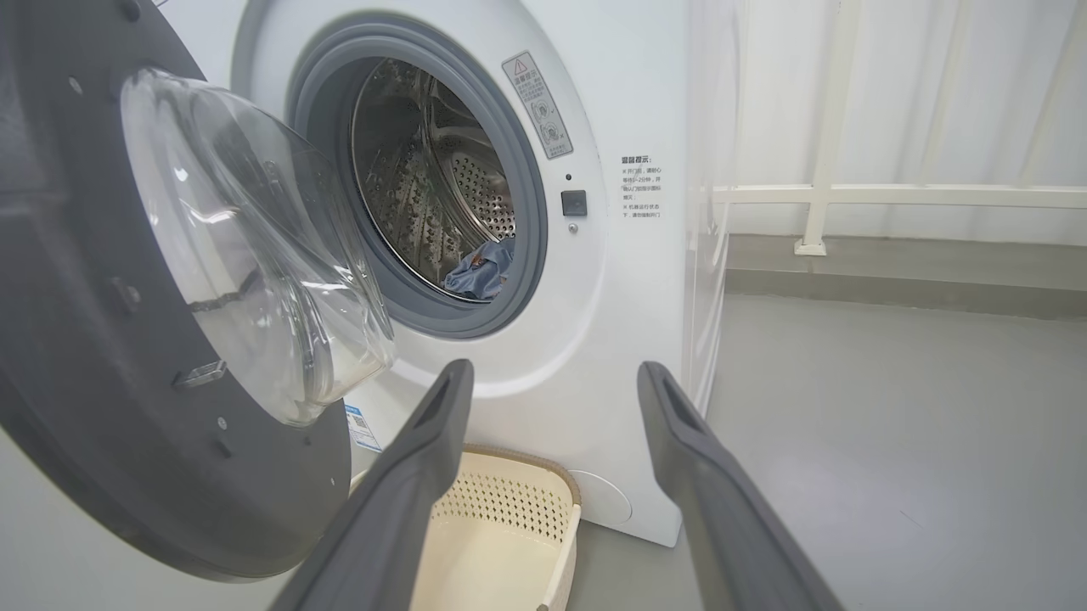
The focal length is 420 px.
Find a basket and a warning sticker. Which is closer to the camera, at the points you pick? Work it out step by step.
Basket: at (499, 548), depth ≈ 55.8 cm
Warning sticker: at (522, 73), depth ≈ 31.7 cm
Depths: 31.7 < 55.8
Closer to the camera: warning sticker
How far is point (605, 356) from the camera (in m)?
0.398
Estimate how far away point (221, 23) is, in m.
0.398
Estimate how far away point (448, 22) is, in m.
0.320
